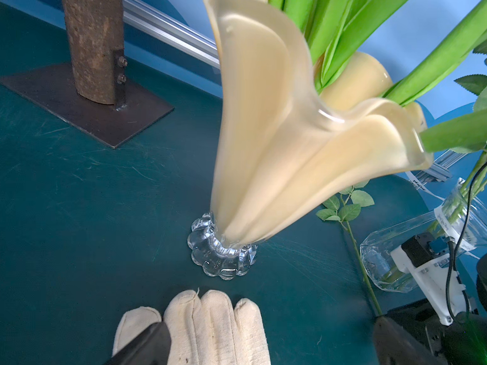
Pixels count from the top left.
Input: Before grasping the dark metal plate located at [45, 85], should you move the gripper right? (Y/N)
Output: N
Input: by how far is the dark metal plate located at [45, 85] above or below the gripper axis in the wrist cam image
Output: up: 0.090 m
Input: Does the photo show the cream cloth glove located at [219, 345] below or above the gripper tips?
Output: below
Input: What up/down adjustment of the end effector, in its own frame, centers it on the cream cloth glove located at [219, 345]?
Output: down: 0.115 m
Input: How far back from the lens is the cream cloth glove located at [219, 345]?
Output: 0.198 m
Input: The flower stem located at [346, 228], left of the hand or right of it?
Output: right
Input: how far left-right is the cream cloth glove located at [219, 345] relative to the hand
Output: left: 0.051 m
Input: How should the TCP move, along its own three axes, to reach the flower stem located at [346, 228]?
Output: right: 0.142 m / down: 0.140 m / forward: 0.278 m
